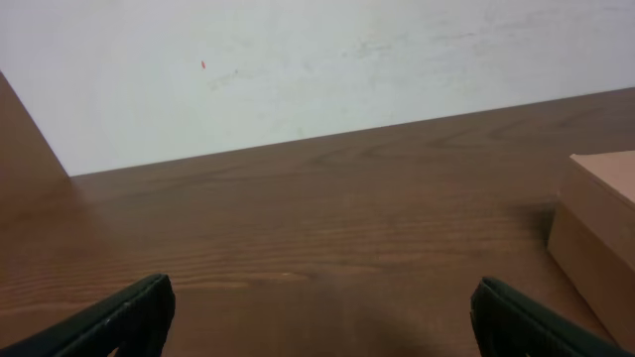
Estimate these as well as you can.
(1) Please verify whether the lens is less than 100 cm from the pale wall at (317,59).
Solution: Yes.
(2) Please verify whether the lens is less than 80 cm from pixel (112,59).
Solution: Yes.
(3) Please verify whether the lens is less than 30 cm from pixel (112,89).
Solution: No.
(4) Please verify whether the lens is less than 48 cm from pixel (31,161).
Solution: No.
